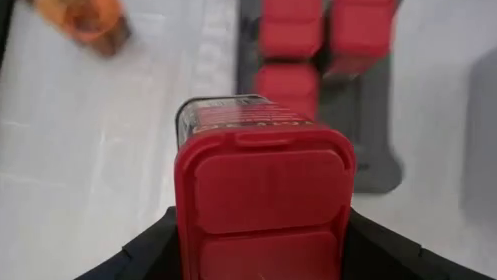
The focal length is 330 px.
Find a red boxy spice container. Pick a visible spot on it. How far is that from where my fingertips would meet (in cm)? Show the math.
Where the fingertips would meet: at (259, 225), depth ≈ 11.0 cm
Red boxy spice container: at (263, 234), depth ≈ 8.8 cm
Ahead = object depth - fingertip depth = 8.8 - 11.0 = -2.2 cm
Right of the fingertips ≈ -0.1 cm
Down from the fingertips ≈ -0.1 cm
Distance = √(ahead² + right² + down²) = √((-2.2)² + (-0.1)² + (-0.1)²) = 2.2 cm
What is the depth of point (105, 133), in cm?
34.6
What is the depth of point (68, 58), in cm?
35.1
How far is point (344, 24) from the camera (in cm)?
25.5
